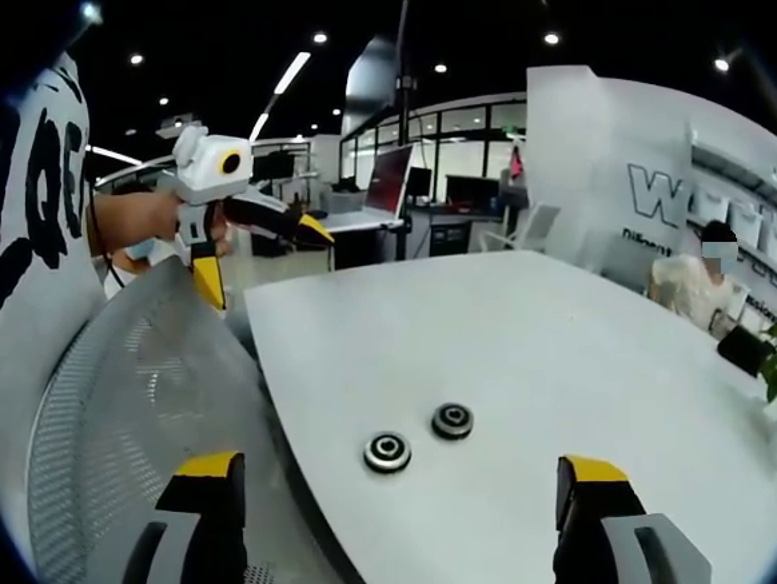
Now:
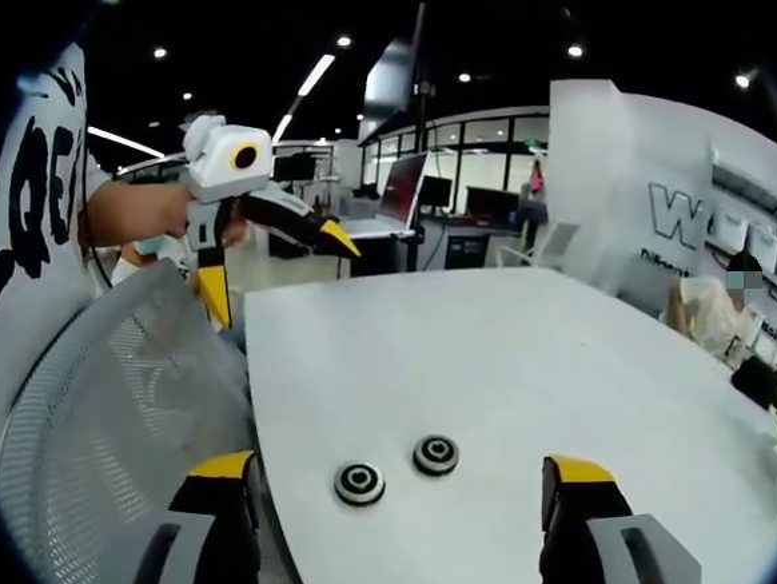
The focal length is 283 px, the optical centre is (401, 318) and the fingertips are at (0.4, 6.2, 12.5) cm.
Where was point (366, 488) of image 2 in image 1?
[394, 456]
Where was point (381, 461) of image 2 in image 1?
[404, 430]
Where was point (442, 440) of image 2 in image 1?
[458, 407]
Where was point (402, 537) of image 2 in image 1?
[432, 498]
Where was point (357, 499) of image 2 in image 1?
[386, 466]
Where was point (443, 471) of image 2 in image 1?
[461, 434]
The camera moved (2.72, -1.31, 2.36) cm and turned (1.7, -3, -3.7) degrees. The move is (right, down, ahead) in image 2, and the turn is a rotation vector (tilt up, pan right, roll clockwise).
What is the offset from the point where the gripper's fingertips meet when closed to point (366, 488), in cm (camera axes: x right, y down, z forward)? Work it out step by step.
Match in image 1: (394, 456)
Lens distortion: too large to triangulate
Depth ~ 20.1 cm
Right of the camera ~ -2.9 cm
Down from the camera ~ 14.0 cm
Offset = (right, down, depth) - fingertips = (-2.9, 14.0, 20.1) - (0.4, 6.2, 12.5) = (-3.3, 7.8, 7.6) cm
Between the fingers? no
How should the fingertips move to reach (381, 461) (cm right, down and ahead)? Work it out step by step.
Match in image 1: (404, 430)
Lens distortion: too large to triangulate
Depth ~ 24.8 cm
Right of the camera ~ -2.0 cm
Down from the camera ~ 13.8 cm
Offset = (right, down, depth) - fingertips = (-2.0, 13.8, 24.8) - (0.4, 6.2, 12.5) = (-2.4, 7.6, 12.3) cm
Between the fingers? no
